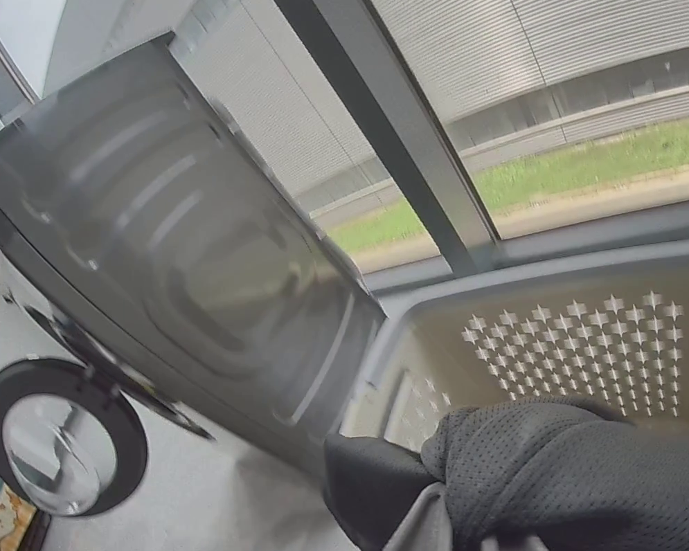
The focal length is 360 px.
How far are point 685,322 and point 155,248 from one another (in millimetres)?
661

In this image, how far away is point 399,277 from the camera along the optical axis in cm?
109.9

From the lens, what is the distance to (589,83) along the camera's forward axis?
0.532 m

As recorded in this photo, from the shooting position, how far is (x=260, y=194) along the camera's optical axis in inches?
25.65

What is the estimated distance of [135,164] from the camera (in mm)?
505

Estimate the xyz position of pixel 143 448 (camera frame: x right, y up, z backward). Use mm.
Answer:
(-553, -434, -878)

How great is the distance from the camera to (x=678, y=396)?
31.7 centimetres

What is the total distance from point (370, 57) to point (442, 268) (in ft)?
1.912

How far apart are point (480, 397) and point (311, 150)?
0.744m

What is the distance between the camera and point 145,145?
51.9 centimetres

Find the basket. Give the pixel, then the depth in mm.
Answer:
(610,334), 320 mm

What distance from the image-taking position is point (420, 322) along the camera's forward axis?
0.425 m

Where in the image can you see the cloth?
(610, 484)

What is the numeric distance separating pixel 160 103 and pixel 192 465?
1.223 metres

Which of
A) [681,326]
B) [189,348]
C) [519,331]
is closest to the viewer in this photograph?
[681,326]

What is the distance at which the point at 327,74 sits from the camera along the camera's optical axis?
61.5 centimetres

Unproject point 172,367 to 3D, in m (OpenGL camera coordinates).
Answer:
(-0.243, -0.122, -0.494)

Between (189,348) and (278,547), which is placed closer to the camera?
(189,348)

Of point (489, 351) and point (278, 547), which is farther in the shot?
point (278, 547)
